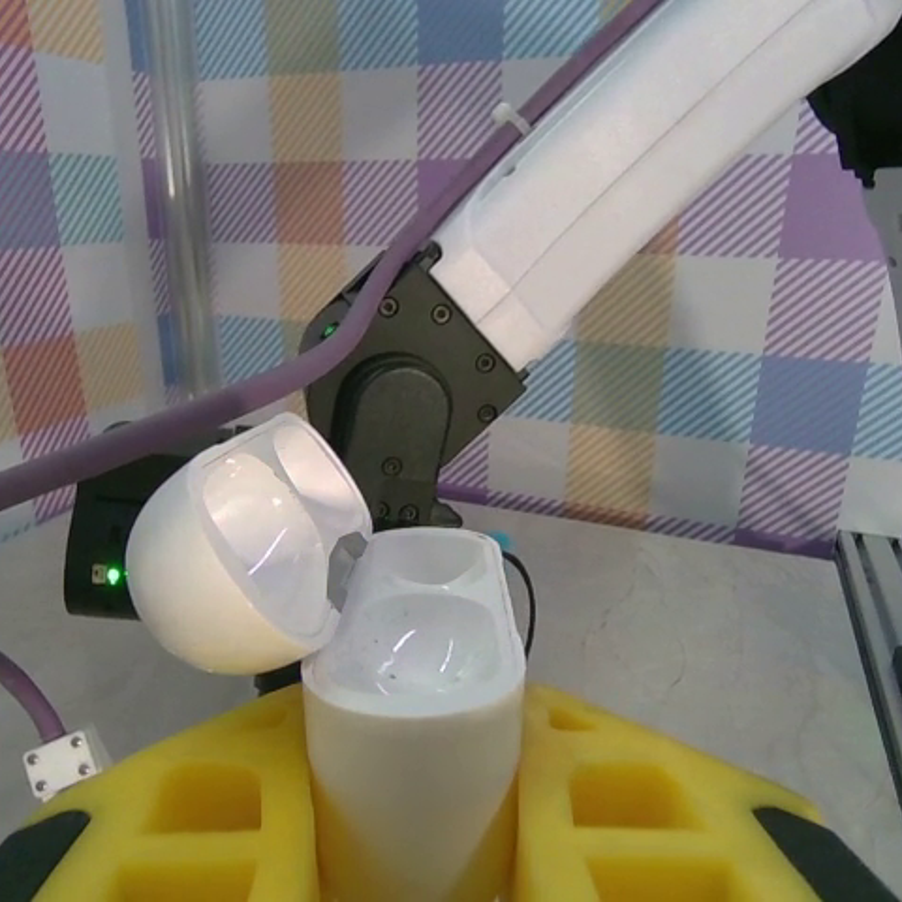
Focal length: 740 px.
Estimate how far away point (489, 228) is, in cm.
23.3
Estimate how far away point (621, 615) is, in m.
0.560
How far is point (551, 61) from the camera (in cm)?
68.7
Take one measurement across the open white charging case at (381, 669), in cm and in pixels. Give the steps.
True span ≈ 4.3 cm
Edge pixels: (220, 446), (493, 824)
Span in pixels = √((493 − 220)² + (824 − 446)²) = 466 px
